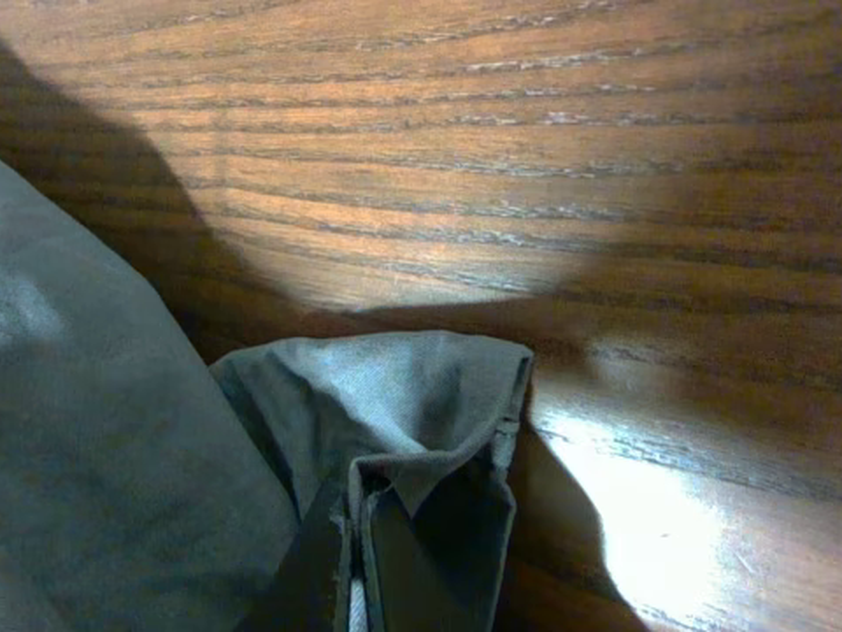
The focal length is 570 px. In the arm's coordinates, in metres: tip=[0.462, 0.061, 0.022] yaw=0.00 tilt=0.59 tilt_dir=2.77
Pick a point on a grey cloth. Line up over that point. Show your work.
Grey cloth: pixel (65, 480)
Going straight down, the gripper lands at: (408, 468)
Gap right in the picture ~ -0.067 m
Gap up in the picture ~ -0.008 m
Picture right, in the arm's axes = (cos(yaw), sin(yaw)) = (cos(0.00), sin(0.00)) = (1.000, 0.000)
Picture up, in the arm's axes = (-sin(yaw), cos(yaw)) = (0.000, 1.000)
Move = gap right * picture right + gap up * picture up = -0.067 * (1.000, 0.000) + (-0.008) * (0.000, 1.000) = (-0.067, -0.008) m
Goal = tip + move = (0.462, 0.061) + (-0.067, -0.008) = (0.395, 0.053) m
Length of the move = sqrt((-0.067)**2 + (-0.008)**2) = 0.067 m
Already lined up (within 0.02 m)? 0.067 >= 0.02, so no
